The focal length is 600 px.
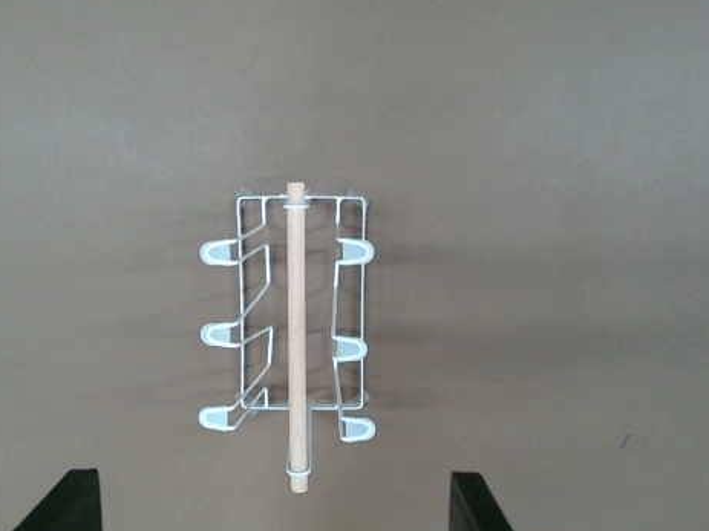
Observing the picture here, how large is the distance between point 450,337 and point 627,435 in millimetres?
230

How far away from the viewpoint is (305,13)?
595mm

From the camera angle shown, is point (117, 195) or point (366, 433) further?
point (117, 195)

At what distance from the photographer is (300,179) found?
61.5 centimetres

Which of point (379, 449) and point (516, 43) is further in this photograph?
point (379, 449)

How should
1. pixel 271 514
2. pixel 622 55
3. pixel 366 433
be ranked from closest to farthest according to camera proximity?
pixel 366 433, pixel 622 55, pixel 271 514

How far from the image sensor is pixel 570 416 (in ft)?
2.19

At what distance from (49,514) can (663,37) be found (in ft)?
2.24

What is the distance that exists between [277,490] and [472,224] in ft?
1.20

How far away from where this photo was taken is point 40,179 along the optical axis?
1.964 ft

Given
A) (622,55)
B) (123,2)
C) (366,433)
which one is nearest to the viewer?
(366,433)

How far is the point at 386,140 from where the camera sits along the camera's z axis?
61.6cm

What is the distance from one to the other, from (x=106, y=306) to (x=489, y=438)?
444mm

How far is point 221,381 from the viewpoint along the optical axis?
2.096 feet

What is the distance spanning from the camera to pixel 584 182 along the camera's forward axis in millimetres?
634

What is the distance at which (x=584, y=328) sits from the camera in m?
0.65

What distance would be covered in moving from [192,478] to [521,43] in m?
0.58

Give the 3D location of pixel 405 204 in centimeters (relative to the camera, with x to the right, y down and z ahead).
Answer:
(5.2, -6.3, 62.5)

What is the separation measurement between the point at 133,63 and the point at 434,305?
0.40 m

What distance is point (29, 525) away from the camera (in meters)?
0.12

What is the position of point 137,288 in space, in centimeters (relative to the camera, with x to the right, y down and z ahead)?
(-23.3, 2.5, 61.9)

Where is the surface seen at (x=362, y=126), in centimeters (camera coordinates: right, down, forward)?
(0.7, -14.2, 61.2)

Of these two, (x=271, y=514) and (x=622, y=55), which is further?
(x=271, y=514)
